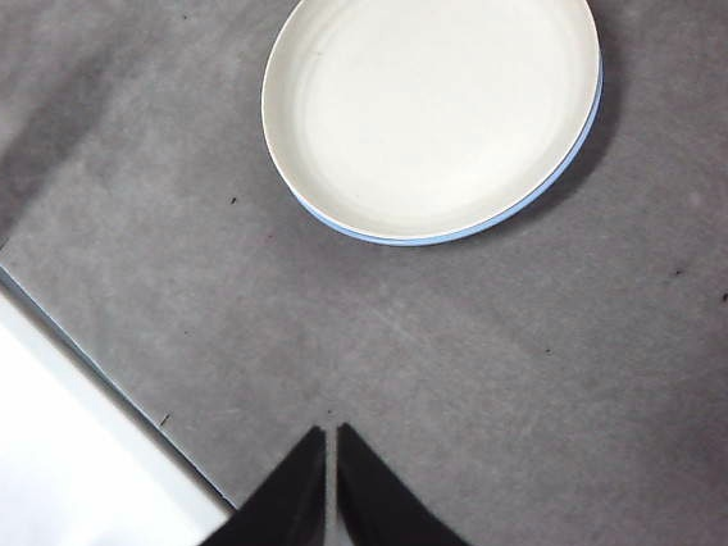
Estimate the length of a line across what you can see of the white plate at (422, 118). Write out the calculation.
True size ~ 20.1 cm
Edge pixels: (263, 122), (591, 122)
Size in pixels = 591 - 263 = 328 px
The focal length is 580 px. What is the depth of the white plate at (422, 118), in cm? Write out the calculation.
Depth = focal length * true size / size in pixels = 580 * 20.1 / 328 = 35.5 cm
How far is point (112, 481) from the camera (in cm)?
37.6
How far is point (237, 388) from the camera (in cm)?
36.8
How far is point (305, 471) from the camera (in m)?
0.10
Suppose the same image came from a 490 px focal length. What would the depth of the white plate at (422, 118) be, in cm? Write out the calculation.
Depth = focal length * true size / size in pixels = 490 * 20.1 / 328 = 30.0 cm
